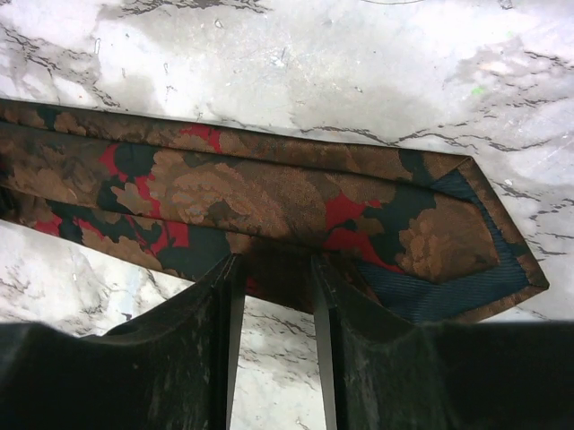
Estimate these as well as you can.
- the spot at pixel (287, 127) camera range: 14 cm
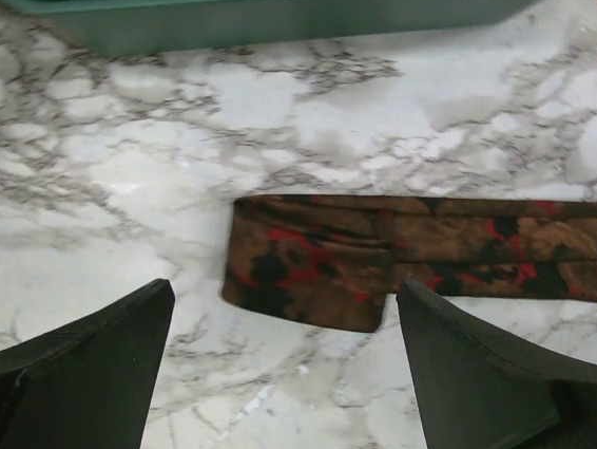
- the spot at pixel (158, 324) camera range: 13 cm
